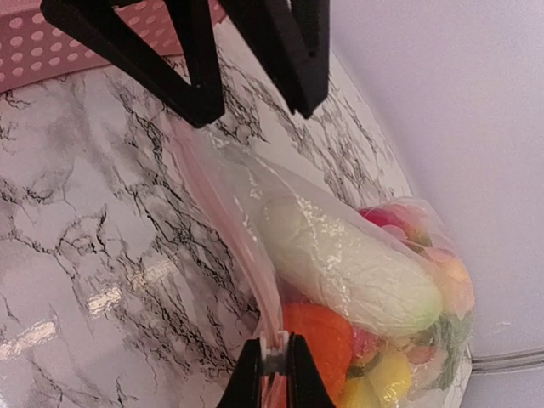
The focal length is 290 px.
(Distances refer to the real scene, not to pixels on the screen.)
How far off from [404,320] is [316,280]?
0.181ft

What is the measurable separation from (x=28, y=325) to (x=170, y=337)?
0.10 meters

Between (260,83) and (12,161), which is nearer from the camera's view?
(12,161)

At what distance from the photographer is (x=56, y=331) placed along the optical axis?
135 millimetres

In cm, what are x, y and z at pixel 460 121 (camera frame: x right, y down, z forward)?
(32.9, -13.6, 40.7)

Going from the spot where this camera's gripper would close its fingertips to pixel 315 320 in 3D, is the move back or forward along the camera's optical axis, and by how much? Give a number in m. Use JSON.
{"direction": "forward", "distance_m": 0.032}

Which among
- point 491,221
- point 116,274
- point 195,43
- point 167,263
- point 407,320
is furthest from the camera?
point 491,221

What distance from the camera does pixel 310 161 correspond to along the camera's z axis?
32.7cm

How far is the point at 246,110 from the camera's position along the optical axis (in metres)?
0.29

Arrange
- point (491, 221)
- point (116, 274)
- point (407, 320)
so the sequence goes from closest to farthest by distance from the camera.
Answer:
point (407, 320) < point (116, 274) < point (491, 221)

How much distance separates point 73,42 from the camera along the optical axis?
15.5 cm

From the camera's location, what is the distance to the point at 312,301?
0.434 ft

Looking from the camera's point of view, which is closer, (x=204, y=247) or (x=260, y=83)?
(x=204, y=247)

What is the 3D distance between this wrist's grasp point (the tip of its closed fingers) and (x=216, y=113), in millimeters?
90

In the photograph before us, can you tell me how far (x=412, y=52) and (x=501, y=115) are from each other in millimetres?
185

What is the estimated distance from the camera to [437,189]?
0.47 meters

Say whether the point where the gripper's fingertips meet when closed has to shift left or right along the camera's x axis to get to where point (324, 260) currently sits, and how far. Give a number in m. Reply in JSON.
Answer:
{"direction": "right", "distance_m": 0.025}

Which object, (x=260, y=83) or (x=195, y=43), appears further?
(x=260, y=83)

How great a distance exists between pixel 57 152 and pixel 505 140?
0.58 metres

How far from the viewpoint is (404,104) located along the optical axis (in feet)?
1.53

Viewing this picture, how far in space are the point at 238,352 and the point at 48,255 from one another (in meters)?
0.15

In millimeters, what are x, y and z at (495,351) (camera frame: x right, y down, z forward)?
(521, 339, 461)

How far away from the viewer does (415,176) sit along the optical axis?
19.56 inches

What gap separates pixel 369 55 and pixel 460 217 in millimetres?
342

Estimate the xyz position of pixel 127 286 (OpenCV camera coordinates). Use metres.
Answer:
(-0.091, 0.055, 0.173)

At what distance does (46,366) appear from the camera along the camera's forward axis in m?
0.12

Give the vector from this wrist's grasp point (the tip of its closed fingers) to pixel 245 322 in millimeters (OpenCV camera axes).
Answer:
(-18, 43, 121)
